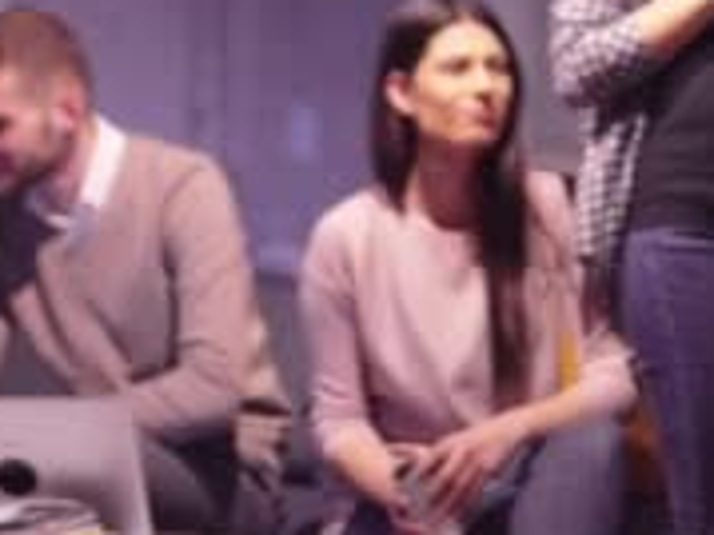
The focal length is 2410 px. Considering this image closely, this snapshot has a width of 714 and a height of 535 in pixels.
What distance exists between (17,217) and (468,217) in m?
0.95

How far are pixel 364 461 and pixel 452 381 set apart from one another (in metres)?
0.19

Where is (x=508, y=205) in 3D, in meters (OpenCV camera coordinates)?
(0.23, -0.09, 3.61)

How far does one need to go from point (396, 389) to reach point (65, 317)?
0.76 m

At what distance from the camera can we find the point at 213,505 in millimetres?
3967

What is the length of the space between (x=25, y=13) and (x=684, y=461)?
1.77 meters

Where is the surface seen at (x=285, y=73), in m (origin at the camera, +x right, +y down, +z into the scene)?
(-0.22, -0.59, 7.29)

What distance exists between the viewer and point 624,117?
10.1 feet

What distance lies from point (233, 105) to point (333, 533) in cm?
368

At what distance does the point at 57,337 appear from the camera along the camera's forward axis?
4110 millimetres

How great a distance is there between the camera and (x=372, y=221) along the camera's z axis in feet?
12.0

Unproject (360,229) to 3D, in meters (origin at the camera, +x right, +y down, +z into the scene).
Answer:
(0.01, -0.06, 3.64)

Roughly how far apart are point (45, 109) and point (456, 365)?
100cm

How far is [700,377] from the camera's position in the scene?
9.44ft

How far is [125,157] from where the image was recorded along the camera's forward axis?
417 cm

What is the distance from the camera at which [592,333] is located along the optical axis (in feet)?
11.6

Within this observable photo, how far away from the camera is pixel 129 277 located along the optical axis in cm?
409

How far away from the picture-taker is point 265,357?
4.11 meters
